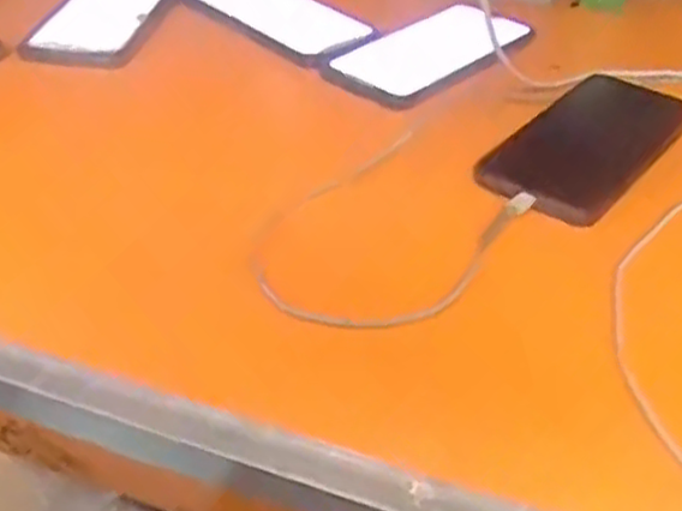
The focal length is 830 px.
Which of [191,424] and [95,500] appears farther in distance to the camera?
[95,500]

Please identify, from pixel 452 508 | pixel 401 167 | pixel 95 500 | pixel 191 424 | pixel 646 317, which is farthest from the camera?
pixel 95 500

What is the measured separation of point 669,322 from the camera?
1.387 ft

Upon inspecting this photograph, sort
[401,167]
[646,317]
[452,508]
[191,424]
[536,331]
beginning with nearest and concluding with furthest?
[452,508], [191,424], [646,317], [536,331], [401,167]

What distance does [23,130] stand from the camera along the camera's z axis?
61.7 centimetres

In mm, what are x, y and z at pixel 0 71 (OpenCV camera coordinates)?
(-241, -130, 588)

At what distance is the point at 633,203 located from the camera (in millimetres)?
485

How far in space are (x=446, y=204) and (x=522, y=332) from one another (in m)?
0.161

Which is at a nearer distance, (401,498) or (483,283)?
(401,498)

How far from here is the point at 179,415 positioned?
337 millimetres

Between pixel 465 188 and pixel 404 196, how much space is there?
46 mm

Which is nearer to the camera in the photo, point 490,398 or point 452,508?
point 452,508

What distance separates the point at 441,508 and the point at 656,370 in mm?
173

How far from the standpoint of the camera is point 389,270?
2.088ft

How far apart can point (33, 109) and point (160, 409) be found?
35.6cm

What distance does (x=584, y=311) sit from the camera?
1.516 feet

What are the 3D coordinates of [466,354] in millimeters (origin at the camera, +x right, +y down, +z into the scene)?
(77, 61, 503)

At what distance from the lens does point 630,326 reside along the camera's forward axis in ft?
1.385

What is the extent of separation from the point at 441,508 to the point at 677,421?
0.172 metres

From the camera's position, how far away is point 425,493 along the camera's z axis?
0.304 meters

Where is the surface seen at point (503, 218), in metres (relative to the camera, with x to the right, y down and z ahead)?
(0.089, -0.020, 0.449)

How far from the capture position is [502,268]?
47.9 centimetres

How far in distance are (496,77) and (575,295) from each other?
0.623ft
